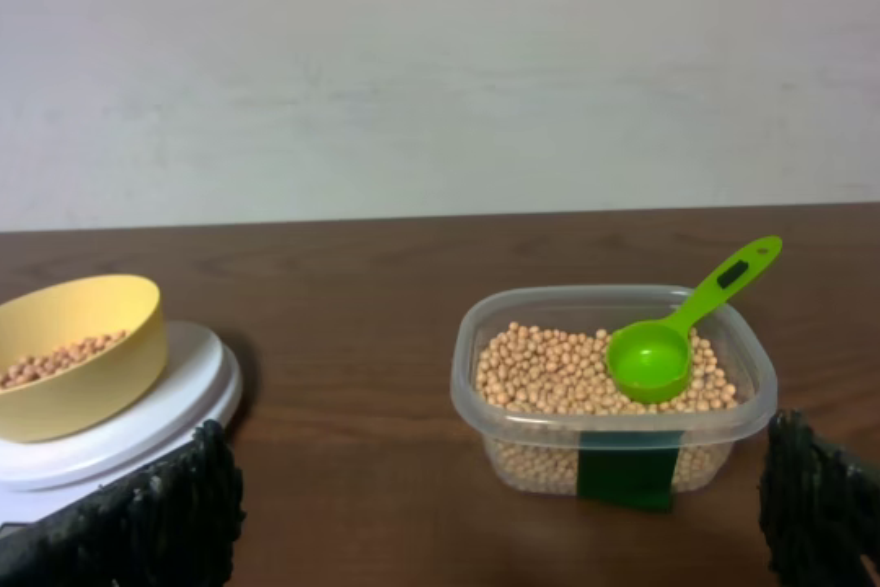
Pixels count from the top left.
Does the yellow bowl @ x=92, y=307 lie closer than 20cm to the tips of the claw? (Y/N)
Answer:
N
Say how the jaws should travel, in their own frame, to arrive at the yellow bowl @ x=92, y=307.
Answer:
26.8cm left, then 8.4cm down, then 24.0cm forward
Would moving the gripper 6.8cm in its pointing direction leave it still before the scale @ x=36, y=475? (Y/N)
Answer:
Y
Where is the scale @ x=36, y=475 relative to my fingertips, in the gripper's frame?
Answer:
23.8cm left, then 13.0cm down, then 13.5cm forward
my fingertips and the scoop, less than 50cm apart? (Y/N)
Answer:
Y
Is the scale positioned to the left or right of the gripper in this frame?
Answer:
Left
